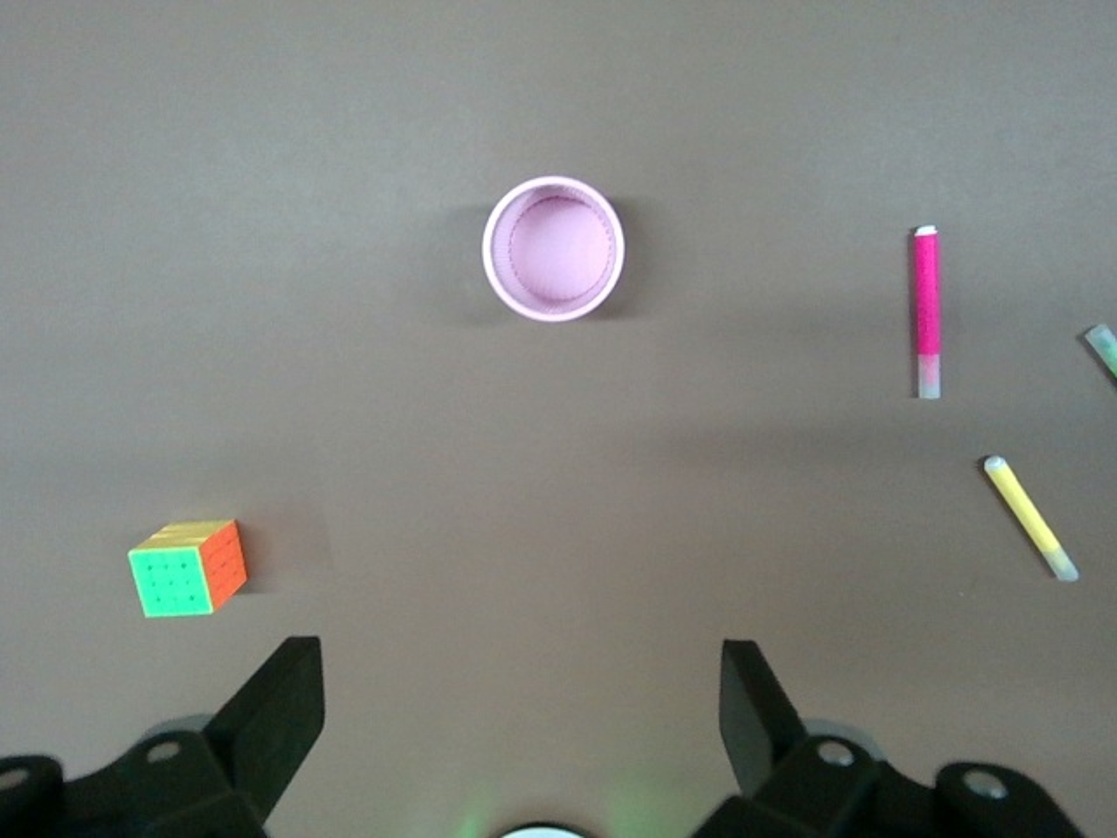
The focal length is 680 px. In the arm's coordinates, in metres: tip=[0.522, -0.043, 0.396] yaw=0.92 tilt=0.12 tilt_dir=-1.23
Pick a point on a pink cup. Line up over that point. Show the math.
Pink cup: pixel (554, 247)
Going straight down, the gripper lands at: (582, 411)
Error right in the image ≈ -0.019 m
Error up in the image ≈ 0.130 m
Image right, in the arm's axes = (cos(yaw), sin(yaw)) = (cos(0.92), sin(0.92)) = (0.606, 0.796)
Image up, in the arm's axes = (-sin(yaw), cos(yaw)) = (-0.796, 0.606)
Move = error right · image right + error up · image up = -0.019 · (0.606, 0.796) + 0.130 · (-0.796, 0.606) = (-0.115, 0.064) m
Goal = tip + move = (0.522, -0.043) + (-0.115, 0.064) = (0.407, 0.021) m
Length of the move = √((-0.115)² + 0.064²) = 0.132 m
Lined up before the move (within 0.02 m)? 0.132 ≥ 0.02, so no
